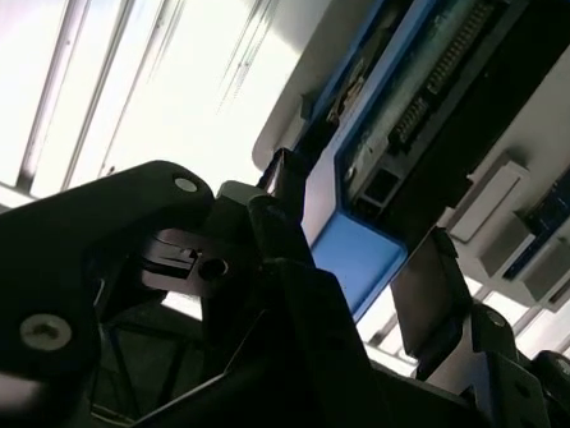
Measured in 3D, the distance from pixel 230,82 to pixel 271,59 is 2.4 cm.
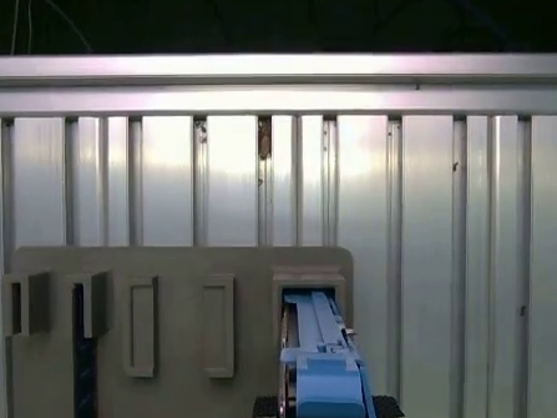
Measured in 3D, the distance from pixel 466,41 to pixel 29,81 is 100.6 cm.
